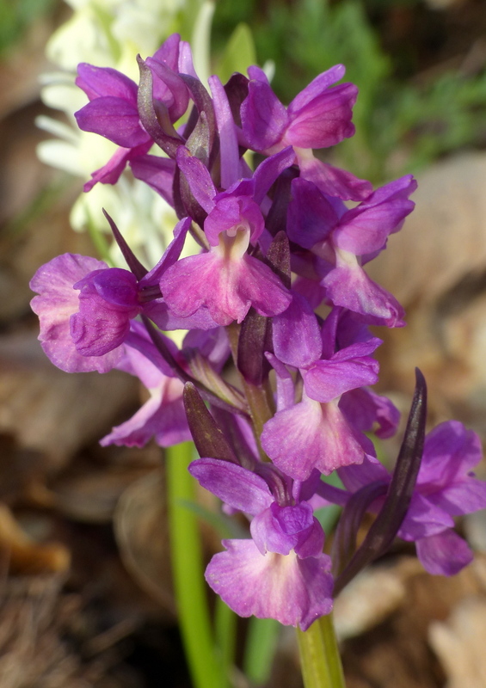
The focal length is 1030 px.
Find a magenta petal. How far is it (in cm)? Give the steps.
Location: (272, 584)
Edges: (207, 568), (331, 598)
Size in the image = √((331 − 207)² + (598 − 568)²) = 128 px
Physical size ≈ 1.5 cm
Depth = focal length × physical size ÷ size in the image = 1030 × 1.5 ÷ 128 = 12.1 cm
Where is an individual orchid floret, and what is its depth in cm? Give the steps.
Location: (99, 306)
Edges: (40, 332), (178, 256)
Size in the image = √((178 − 40)² + (332 − 256)²) = 158 px
Physical size ≈ 1.8 cm
Depth = focal length × physical size ÷ size in the image = 1030 × 1.8 ÷ 158 = 11.7 cm
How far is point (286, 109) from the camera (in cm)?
12.3
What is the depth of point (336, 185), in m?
0.12
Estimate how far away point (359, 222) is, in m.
0.12
